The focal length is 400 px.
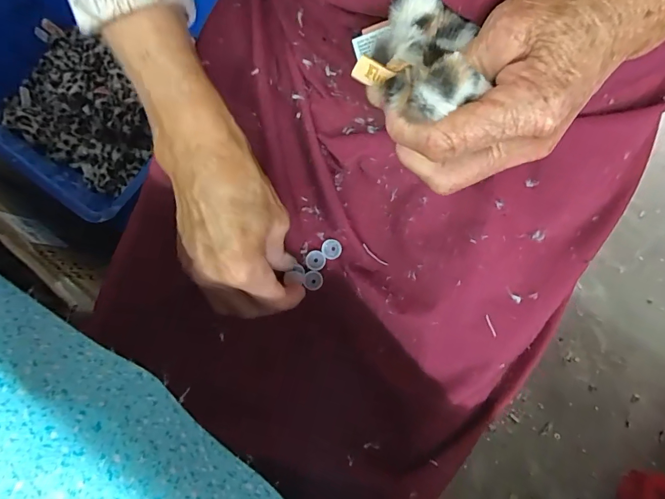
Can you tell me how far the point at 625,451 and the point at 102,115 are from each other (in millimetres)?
1307

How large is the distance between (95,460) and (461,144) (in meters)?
0.19

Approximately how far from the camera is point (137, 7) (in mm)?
224

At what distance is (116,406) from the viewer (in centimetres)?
14.7

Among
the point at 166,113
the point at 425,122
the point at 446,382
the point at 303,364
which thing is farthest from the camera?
the point at 303,364

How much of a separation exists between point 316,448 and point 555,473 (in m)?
0.76

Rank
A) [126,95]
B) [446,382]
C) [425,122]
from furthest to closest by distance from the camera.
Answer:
1. [126,95]
2. [446,382]
3. [425,122]

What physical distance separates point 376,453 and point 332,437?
3.9 centimetres

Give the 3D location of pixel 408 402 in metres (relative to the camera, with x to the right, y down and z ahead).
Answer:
(0.054, 0.109, 0.289)

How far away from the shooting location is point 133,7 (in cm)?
22.4

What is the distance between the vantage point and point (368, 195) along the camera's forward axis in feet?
1.06

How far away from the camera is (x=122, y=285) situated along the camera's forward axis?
1.075 ft

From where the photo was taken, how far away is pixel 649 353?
0.88 m

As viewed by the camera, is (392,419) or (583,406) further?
(583,406)

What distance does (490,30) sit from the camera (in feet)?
0.60

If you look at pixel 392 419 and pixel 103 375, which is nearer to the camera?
pixel 103 375

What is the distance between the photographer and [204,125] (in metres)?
0.24

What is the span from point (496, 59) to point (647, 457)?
1.00 metres

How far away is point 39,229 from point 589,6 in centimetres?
80.7

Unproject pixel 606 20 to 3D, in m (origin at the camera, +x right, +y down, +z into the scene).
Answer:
(0.116, -0.097, 0.171)

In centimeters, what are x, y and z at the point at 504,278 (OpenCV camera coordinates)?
(11.5, 1.9, 27.1)

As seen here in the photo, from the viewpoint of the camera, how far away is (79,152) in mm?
939
